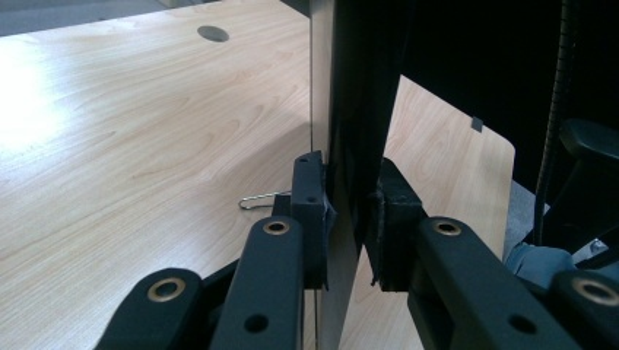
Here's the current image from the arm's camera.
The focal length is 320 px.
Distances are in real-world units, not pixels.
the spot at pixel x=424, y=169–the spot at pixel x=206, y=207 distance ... 296mm.
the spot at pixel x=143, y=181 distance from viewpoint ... 288mm.
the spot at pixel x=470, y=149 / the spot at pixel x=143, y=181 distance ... 480mm.
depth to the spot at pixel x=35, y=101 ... 307mm.
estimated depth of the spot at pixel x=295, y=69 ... 506mm.
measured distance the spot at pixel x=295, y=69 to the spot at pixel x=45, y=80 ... 317mm.
